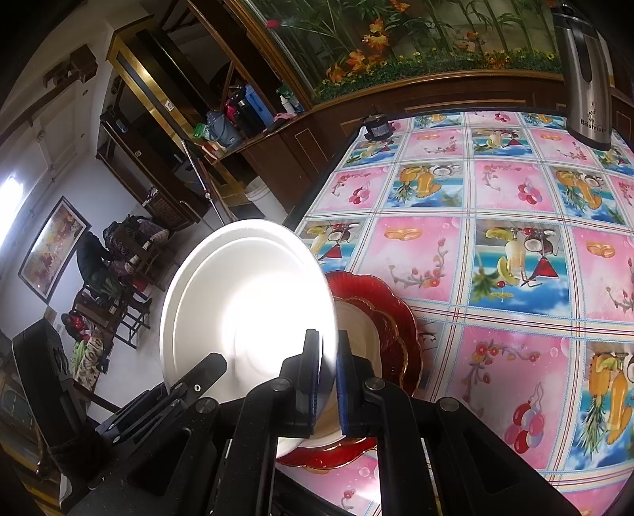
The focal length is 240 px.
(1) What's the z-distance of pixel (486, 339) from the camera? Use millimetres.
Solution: Around 190 millimetres.
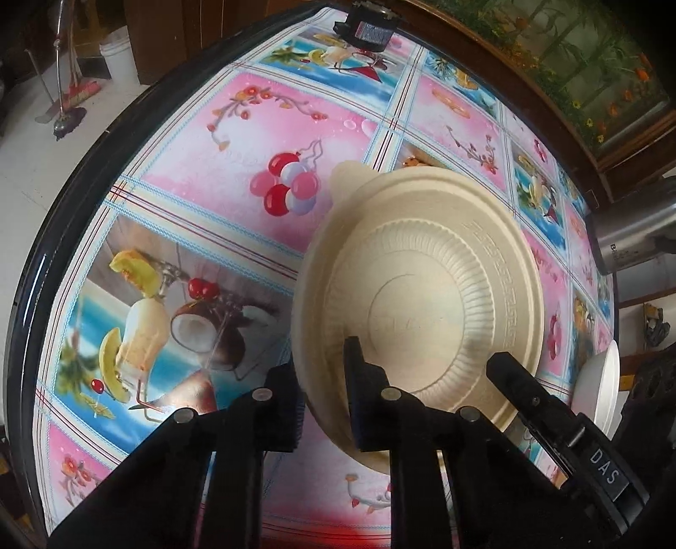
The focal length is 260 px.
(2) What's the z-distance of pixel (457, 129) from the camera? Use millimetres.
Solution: Around 210 millimetres.
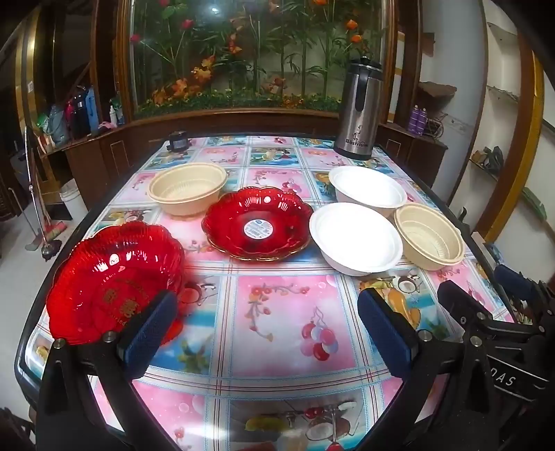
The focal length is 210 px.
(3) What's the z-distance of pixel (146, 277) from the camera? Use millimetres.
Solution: Around 240 millimetres.
